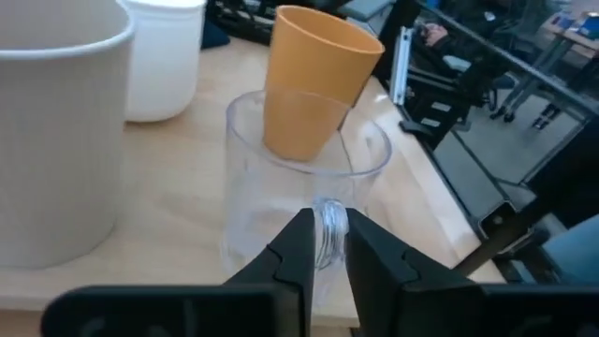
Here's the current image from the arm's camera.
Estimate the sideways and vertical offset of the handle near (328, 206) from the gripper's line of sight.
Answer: 0.1 centimeters left, 0.9 centimeters up
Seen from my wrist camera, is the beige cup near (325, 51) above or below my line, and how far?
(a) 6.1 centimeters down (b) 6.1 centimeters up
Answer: b
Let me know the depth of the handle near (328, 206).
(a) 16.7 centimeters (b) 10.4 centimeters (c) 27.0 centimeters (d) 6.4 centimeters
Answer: b
